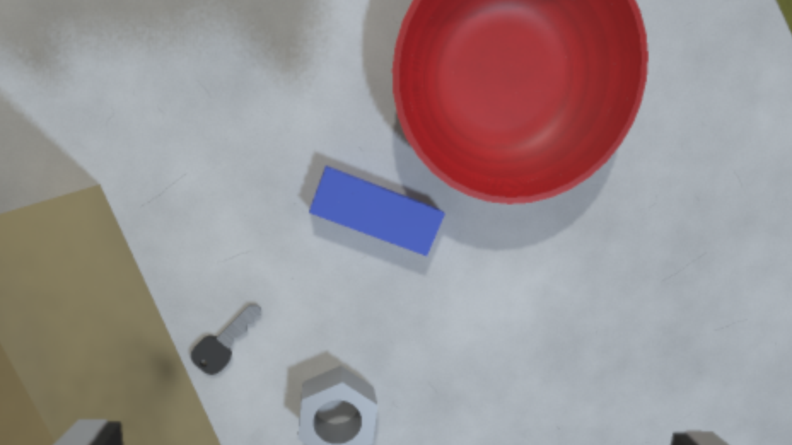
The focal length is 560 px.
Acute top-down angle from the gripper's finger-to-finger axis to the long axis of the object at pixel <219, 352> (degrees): 47°
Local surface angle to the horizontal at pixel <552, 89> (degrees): 1°
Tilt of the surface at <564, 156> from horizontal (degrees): 50°
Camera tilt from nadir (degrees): 13°
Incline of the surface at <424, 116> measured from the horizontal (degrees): 48°
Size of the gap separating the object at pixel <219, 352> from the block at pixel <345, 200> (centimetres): 5.6 cm
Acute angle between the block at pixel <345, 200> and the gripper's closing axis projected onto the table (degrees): 20°
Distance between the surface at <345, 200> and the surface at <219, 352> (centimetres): 10.3 cm
